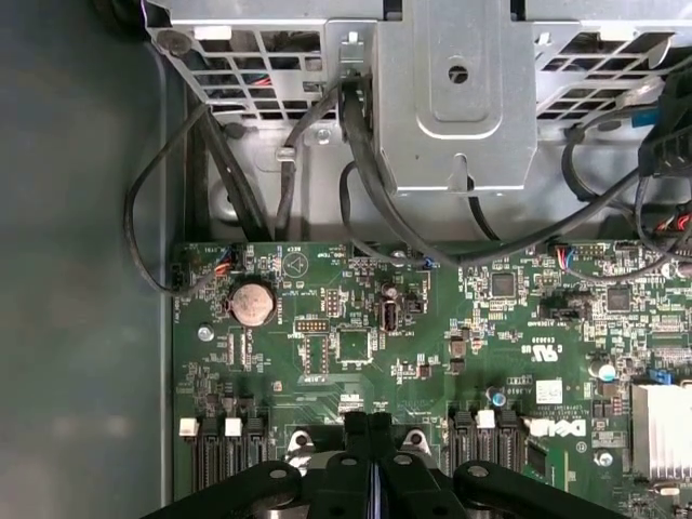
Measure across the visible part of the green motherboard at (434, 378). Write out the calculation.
True size ≈ 24.8 cm
Opposite edges: (173, 372), (684, 385)
Size in the image = √((684 − 173)² + (385 − 372)²) = 511 px
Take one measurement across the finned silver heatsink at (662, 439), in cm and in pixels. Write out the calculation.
True size ≈ 4.4 cm
Opposite edges: (662, 385), (662, 479)
Size in the image = 479 − 385 = 94 px
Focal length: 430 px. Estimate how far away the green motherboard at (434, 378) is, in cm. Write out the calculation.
Depth = focal length × true size / size in the image = 430 × 24.8 / 511 = 20.9 cm
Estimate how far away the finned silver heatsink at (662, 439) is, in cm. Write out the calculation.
Depth = focal length × true size / size in the image = 430 × 4.4 / 94 = 20.1 cm
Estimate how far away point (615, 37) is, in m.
0.140
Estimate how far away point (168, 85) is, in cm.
20.5
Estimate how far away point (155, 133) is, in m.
0.195
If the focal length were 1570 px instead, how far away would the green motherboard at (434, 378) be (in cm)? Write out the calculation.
Depth = focal length × true size / size in the image = 1570 × 24.8 / 511 = 76.2 cm
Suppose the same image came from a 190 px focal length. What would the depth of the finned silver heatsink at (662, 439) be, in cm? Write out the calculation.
Depth = focal length × true size / size in the image = 190 × 4.4 / 94 = 8.9 cm
